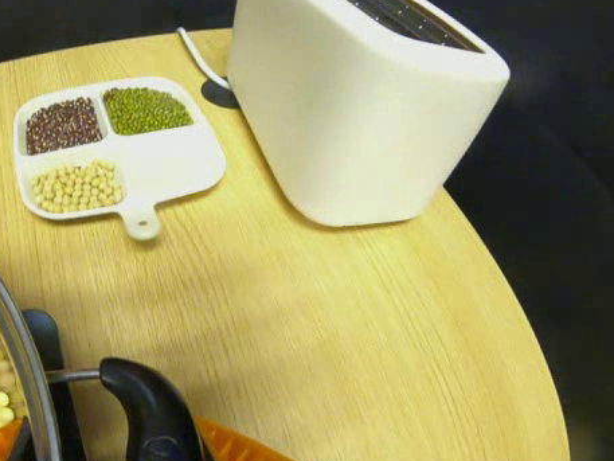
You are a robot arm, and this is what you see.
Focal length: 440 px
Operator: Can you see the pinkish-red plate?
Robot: no
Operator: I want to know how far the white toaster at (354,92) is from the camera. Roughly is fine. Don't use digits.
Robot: twenty-two centimetres
